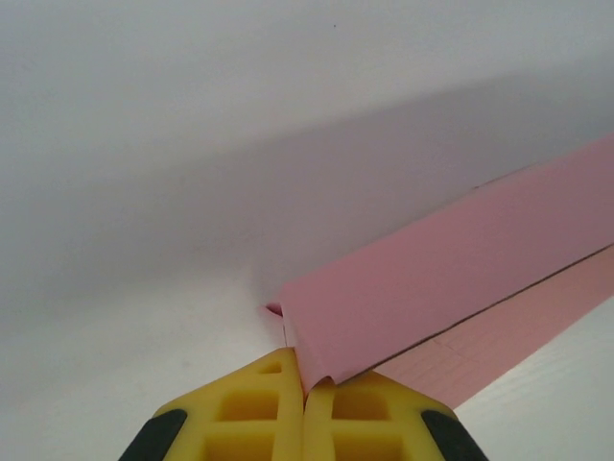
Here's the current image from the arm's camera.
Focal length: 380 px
depth check: the spot at (353, 415) vs the spot at (229, 215), which is farther
=> The spot at (229, 215)
How far would I have to move to get from the spot at (524, 402) to the spot at (309, 36) in a straight line in millimetres?
=> 255 millimeters
The spot at (230, 237) vs the spot at (335, 314), which is nearer the lens?
=> The spot at (335, 314)
Camera distance of the spot at (72, 209) in millimetres?
=> 206 millimeters
At what distance from the camera does the spot at (309, 36) appear in millimetres?
=> 225 millimeters
What's the range from the camera to the spot at (524, 402) in millimetres?
=> 223 millimeters
